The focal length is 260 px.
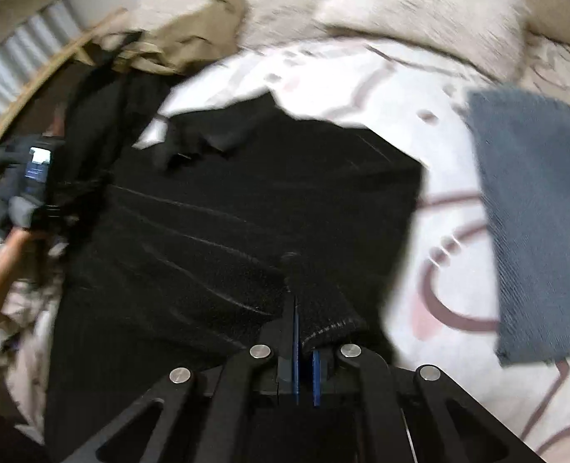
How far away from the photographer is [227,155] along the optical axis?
0.871ft

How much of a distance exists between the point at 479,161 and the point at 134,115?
56.4 centimetres

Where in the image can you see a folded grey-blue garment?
(550, 220)

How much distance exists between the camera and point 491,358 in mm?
116

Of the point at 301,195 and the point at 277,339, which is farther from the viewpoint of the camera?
the point at 301,195

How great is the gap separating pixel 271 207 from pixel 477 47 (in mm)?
383

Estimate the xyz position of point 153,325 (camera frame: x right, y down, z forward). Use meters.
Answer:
(-0.114, 0.079, 0.188)

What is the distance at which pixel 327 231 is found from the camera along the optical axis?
190 mm

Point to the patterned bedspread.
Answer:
(446,240)

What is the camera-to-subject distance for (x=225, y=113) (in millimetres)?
279

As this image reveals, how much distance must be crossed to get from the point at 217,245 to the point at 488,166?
241mm

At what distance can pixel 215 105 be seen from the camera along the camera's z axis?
0.373m

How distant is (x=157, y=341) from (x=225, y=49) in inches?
23.32

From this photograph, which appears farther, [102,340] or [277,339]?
[102,340]

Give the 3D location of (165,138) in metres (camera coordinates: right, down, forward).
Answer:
(-0.165, -0.126, 0.306)

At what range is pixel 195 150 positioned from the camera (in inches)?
11.00

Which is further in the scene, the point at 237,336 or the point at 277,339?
the point at 237,336

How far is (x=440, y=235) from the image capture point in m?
0.171

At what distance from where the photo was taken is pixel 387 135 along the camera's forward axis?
233 mm
